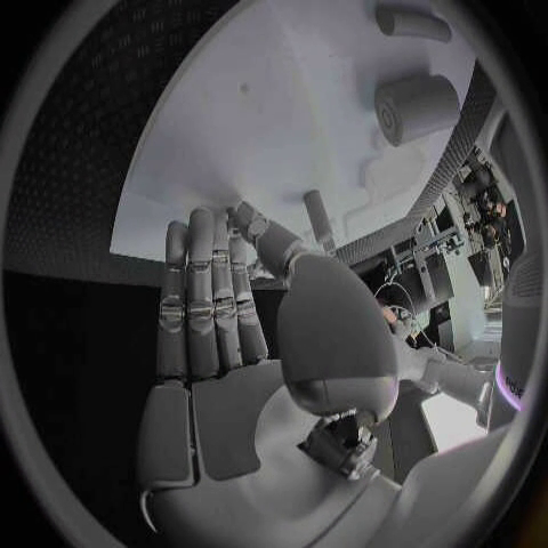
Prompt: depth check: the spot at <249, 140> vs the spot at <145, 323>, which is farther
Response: the spot at <145, 323>

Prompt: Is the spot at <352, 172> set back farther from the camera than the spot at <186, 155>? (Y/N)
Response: Y

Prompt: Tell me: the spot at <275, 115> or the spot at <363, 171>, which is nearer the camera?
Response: the spot at <275, 115>

